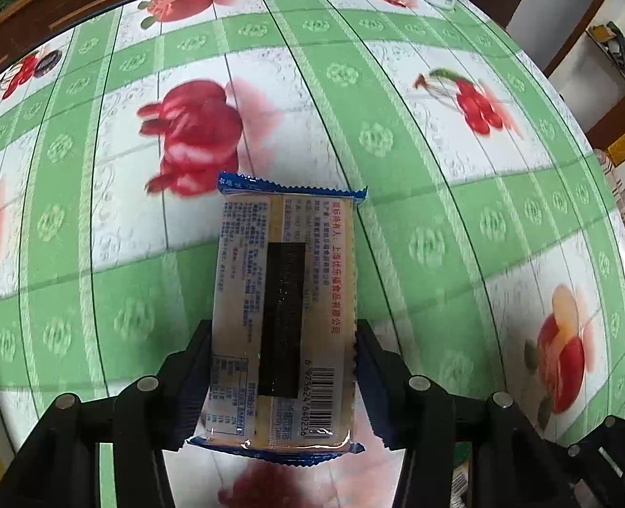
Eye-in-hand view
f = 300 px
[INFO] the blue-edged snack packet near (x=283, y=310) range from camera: 0.103 m.
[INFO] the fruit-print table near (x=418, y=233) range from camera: 0.148 m.
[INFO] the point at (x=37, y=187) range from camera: 0.128 m.
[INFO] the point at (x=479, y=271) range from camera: 0.147 m.
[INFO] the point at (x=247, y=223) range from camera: 0.111 m.
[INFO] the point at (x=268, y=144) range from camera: 0.151 m.
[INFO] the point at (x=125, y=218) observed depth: 0.131 m.
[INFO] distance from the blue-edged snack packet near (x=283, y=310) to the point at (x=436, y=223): 0.098 m.
